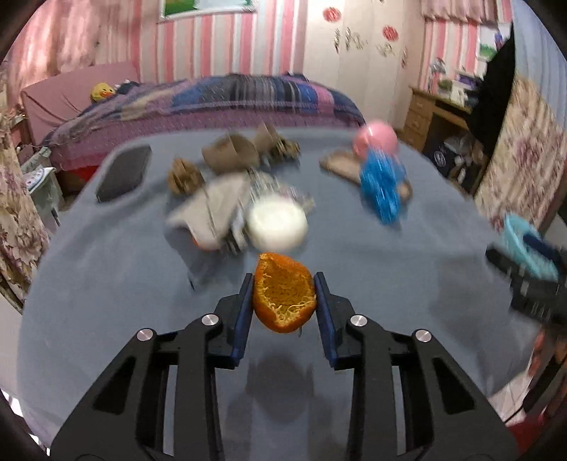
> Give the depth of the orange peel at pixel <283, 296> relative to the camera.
9.9 cm
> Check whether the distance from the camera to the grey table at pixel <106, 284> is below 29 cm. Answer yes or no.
Yes
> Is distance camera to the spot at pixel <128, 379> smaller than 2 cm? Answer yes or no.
No
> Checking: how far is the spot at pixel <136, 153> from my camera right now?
31.9 cm
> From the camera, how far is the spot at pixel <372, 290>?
17.4 cm
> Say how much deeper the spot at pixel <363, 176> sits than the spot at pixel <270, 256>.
14.9 cm
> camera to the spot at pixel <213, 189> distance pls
21.0 cm
